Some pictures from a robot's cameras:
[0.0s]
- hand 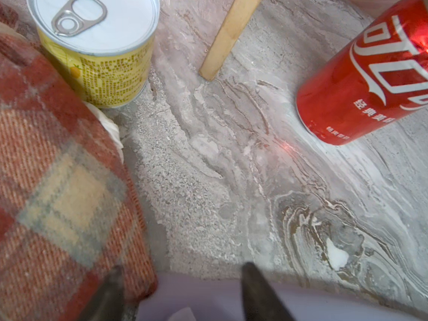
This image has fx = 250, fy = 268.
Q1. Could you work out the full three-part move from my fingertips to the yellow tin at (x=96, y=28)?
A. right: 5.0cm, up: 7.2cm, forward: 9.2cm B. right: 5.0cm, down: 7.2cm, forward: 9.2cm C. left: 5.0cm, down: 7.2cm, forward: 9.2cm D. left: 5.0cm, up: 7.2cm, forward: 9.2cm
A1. D.

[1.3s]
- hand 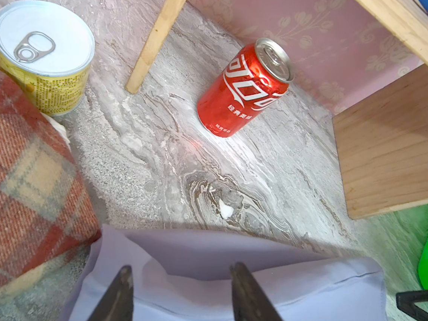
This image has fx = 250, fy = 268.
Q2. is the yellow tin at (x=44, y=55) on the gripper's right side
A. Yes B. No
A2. B.

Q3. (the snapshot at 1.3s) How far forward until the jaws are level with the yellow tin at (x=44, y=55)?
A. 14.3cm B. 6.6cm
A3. A.

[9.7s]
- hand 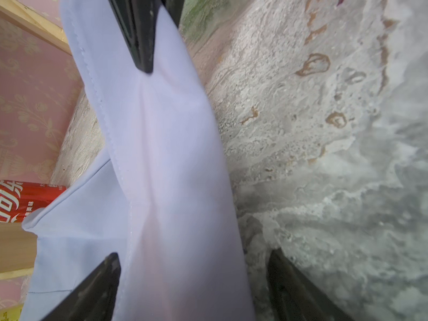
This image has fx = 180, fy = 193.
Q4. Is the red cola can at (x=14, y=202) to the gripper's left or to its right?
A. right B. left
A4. B.

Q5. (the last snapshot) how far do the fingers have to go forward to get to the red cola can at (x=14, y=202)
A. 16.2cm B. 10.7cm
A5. A.

